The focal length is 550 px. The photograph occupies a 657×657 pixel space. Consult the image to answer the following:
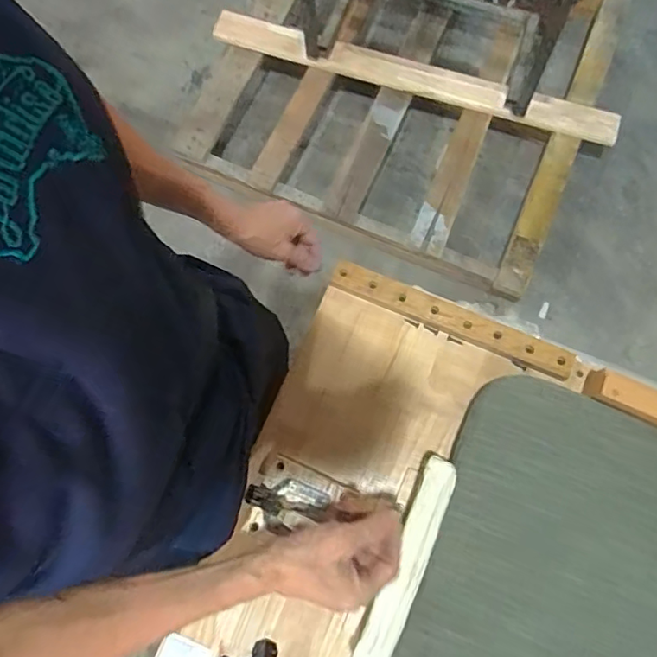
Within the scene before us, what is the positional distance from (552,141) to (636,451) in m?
1.12

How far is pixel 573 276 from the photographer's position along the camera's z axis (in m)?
1.43

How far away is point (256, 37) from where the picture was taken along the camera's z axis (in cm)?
148.6

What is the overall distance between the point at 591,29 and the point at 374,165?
2.437ft

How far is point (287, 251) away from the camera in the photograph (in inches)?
25.40

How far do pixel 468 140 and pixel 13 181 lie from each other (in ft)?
4.68

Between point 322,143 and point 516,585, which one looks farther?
point 322,143

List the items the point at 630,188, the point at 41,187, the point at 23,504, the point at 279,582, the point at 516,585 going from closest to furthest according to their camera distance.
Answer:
1. the point at 41,187
2. the point at 23,504
3. the point at 279,582
4. the point at 516,585
5. the point at 630,188

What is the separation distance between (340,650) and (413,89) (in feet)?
4.27

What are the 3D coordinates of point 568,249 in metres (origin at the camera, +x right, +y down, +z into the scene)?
(0.657, -0.217, 1.448)

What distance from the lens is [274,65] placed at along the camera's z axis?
1.57 meters

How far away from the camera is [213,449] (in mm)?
462

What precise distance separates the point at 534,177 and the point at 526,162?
0.221 ft

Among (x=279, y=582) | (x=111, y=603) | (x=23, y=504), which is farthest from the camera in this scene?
(x=279, y=582)

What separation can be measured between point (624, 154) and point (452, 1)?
2.100ft

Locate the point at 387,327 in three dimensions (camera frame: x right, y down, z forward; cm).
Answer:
(7.2, -0.2, 65.3)

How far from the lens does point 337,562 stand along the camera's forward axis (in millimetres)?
451

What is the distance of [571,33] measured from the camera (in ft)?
4.85

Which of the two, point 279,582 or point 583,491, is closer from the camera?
point 279,582

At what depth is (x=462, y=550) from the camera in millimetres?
527

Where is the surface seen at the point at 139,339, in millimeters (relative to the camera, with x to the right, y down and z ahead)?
(-97, 5, 294)

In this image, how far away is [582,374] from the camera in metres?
0.62

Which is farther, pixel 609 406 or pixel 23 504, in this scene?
pixel 609 406
